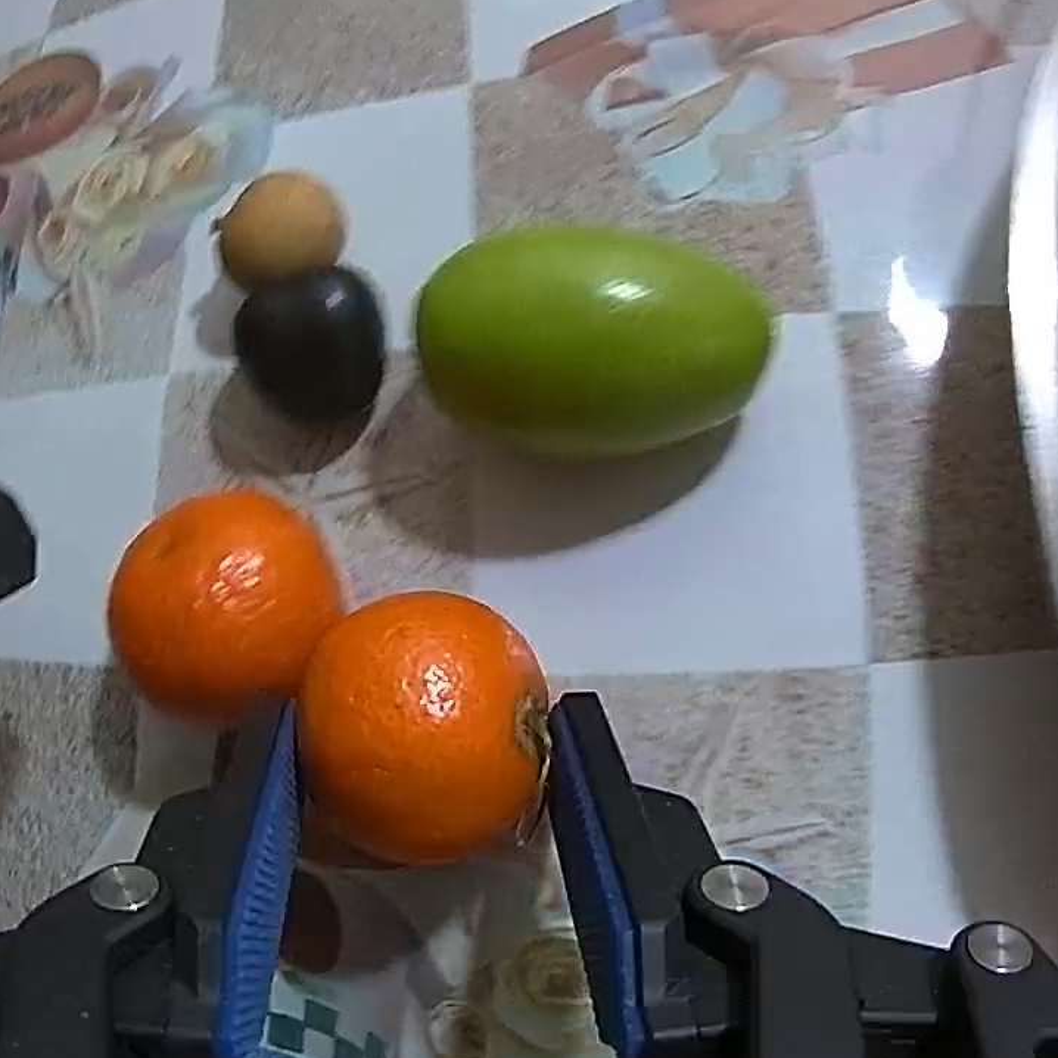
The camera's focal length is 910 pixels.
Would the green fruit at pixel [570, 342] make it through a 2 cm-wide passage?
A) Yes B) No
B) No
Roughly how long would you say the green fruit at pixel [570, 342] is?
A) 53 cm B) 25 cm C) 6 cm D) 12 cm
C) 6 cm
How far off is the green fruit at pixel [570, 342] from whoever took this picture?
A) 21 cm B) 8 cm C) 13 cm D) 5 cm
C) 13 cm
